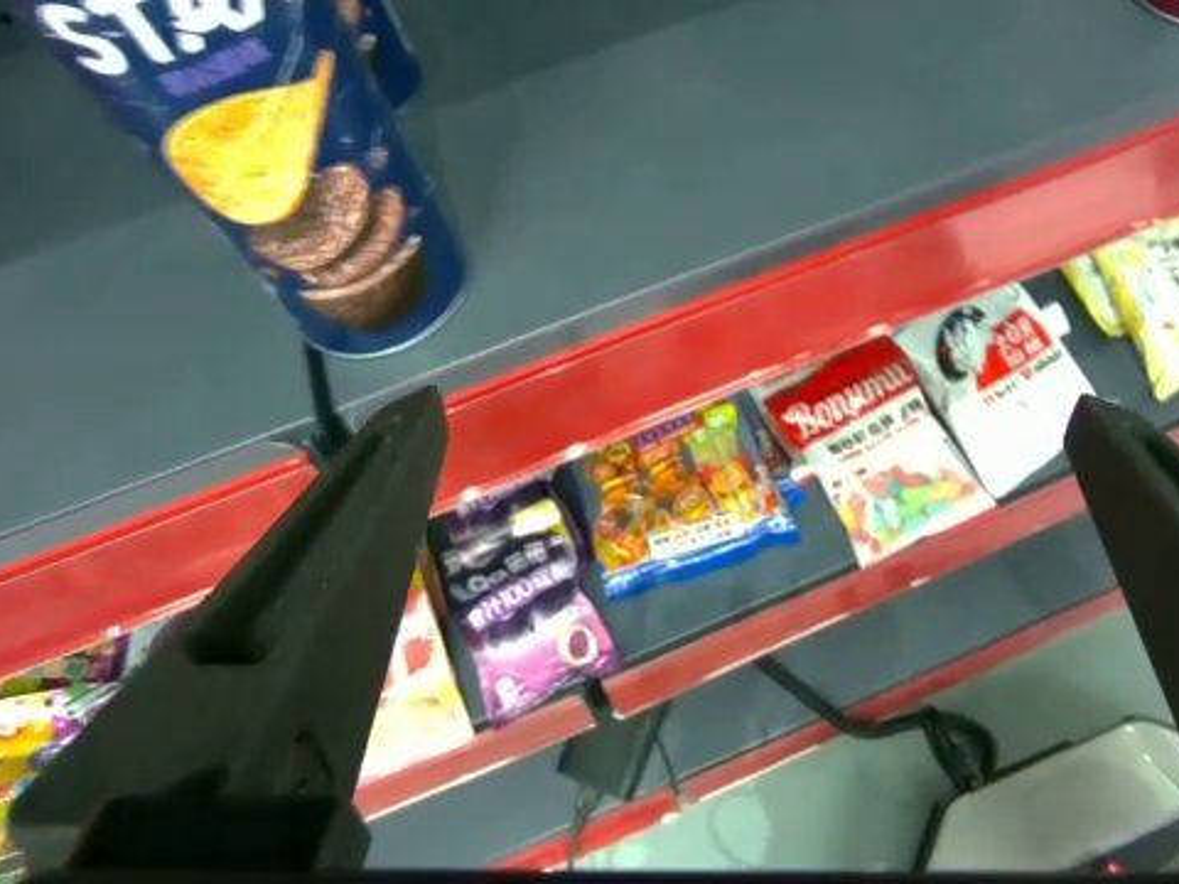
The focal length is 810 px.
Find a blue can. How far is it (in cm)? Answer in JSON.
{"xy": [237, 82], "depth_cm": 19.2}
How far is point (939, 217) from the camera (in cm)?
28.9
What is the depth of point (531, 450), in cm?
28.8
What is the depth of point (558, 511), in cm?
67.2
